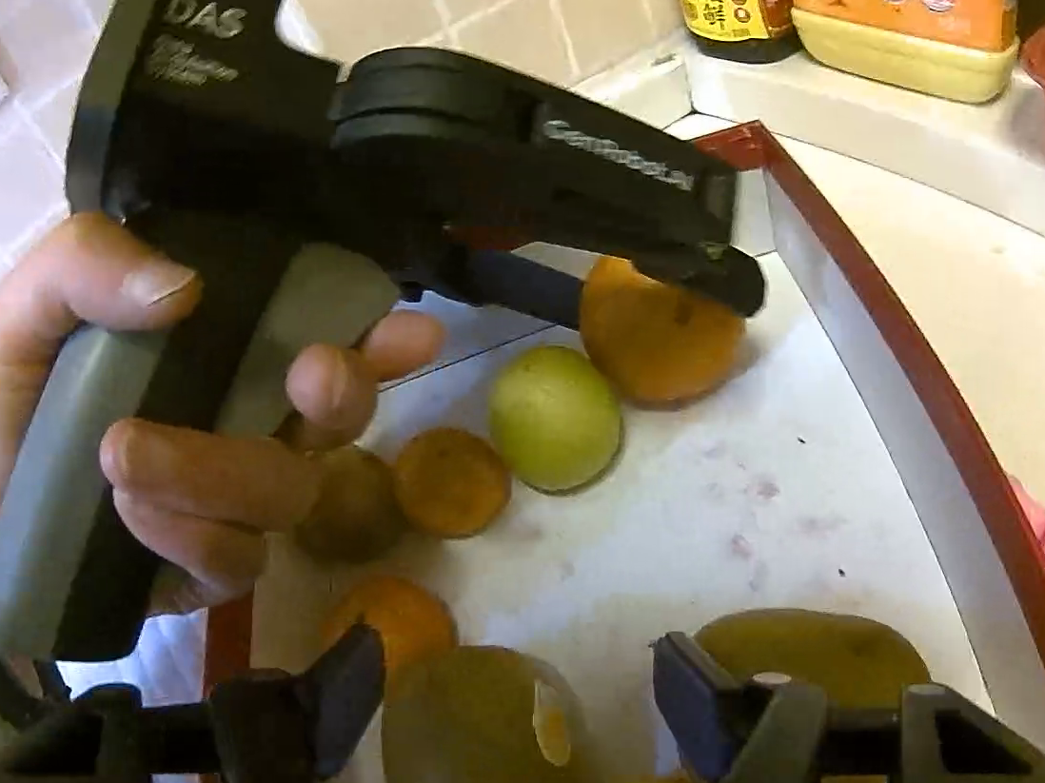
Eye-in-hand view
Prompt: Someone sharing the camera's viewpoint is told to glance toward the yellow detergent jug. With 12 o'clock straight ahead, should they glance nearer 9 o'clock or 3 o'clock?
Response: 3 o'clock

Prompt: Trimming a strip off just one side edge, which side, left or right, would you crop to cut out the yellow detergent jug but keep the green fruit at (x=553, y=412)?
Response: Right

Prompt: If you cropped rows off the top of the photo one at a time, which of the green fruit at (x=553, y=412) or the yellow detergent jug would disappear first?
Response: The yellow detergent jug

